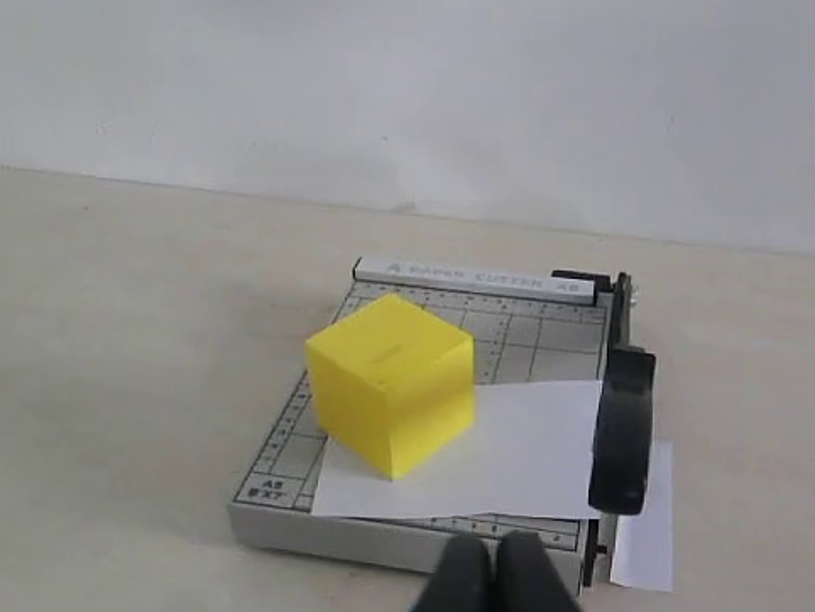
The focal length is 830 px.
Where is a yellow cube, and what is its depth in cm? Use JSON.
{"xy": [393, 382], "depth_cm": 39.4}
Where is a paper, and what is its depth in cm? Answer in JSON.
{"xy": [536, 443], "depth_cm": 44.5}
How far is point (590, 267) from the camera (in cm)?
64.9
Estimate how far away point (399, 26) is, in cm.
61.5
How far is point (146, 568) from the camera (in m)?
0.429
